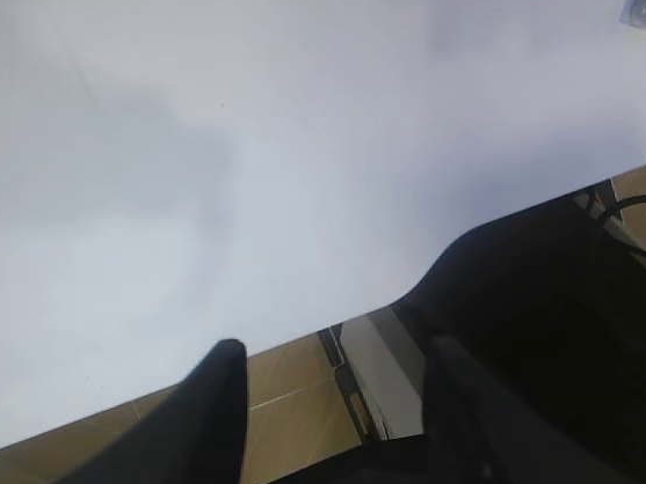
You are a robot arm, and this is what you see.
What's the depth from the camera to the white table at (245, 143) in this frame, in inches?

11.3 inches

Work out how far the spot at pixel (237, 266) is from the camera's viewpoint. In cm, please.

29.8 centimeters

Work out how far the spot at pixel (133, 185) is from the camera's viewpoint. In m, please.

0.285 meters

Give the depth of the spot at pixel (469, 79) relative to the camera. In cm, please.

28.9 centimeters

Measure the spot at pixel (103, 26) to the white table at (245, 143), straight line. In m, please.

0.084 meters

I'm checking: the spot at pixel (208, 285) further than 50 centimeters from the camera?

no

